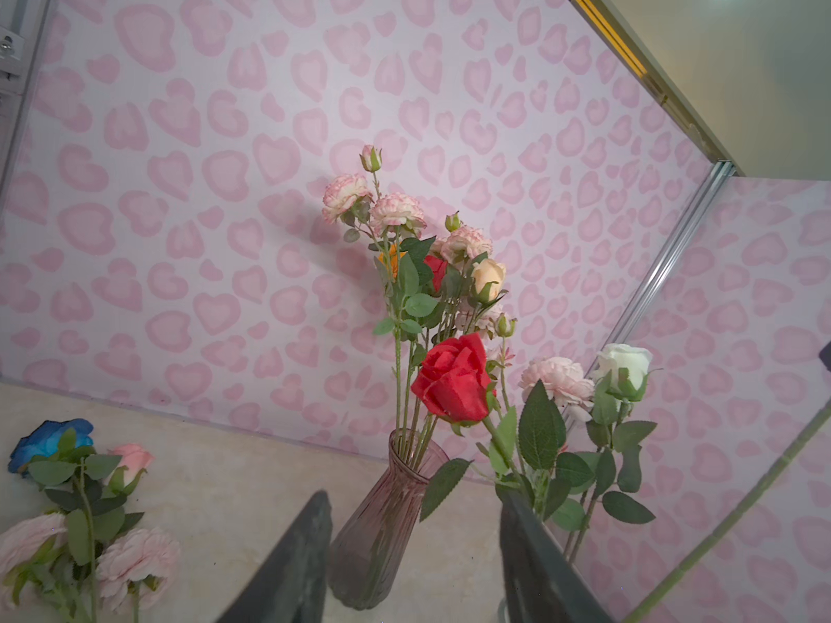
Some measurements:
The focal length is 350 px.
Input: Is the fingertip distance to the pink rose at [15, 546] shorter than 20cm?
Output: Nope.
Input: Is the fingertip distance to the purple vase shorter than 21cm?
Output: Nope.
